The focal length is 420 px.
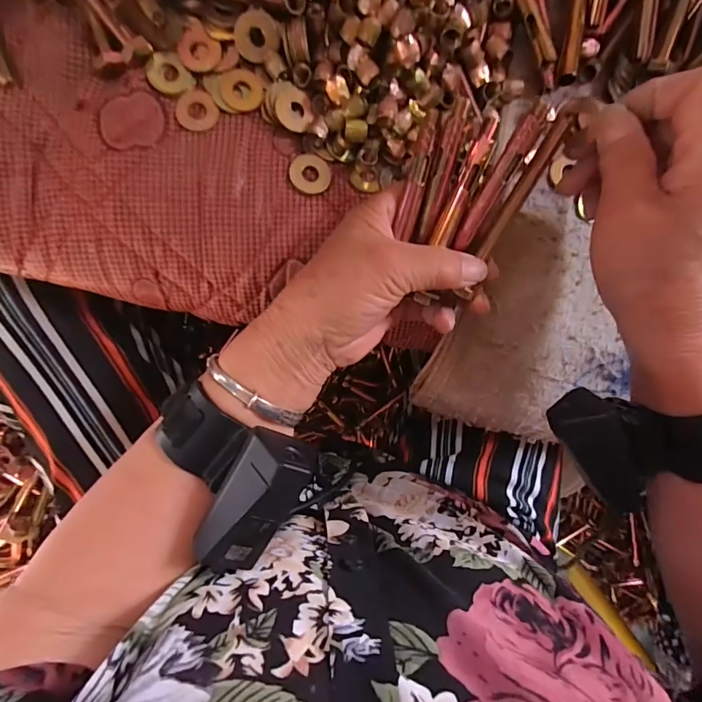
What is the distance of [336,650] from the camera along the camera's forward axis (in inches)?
7.09

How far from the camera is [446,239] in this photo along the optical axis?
0.771ft

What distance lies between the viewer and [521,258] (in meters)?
0.270

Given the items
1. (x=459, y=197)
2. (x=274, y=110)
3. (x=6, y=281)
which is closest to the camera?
(x=459, y=197)

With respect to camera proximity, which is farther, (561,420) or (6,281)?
(6,281)

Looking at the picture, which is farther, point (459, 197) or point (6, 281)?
point (6, 281)

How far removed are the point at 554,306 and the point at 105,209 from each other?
0.920 ft

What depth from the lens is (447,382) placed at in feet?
1.003

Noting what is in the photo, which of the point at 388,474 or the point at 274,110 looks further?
the point at 388,474

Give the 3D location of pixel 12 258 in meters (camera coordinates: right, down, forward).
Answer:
(-0.201, -0.055, 0.252)

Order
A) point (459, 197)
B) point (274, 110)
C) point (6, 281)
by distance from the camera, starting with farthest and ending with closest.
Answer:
1. point (6, 281)
2. point (274, 110)
3. point (459, 197)

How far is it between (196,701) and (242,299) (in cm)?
20.1

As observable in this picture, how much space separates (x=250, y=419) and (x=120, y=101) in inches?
7.73

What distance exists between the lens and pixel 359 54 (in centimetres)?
24.2

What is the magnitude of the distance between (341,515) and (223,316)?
0.153 meters

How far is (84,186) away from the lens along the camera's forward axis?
0.789ft

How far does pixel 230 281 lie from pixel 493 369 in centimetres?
18.3

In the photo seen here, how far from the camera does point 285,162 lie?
0.256 meters

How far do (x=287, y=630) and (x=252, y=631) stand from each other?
0.015 metres

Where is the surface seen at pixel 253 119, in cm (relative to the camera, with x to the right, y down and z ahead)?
(-5.9, -13.9, 25.5)

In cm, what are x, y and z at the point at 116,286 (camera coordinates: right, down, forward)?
(-14.6, -4.0, 26.5)

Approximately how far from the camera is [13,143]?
239 millimetres

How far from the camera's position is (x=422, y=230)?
237 mm
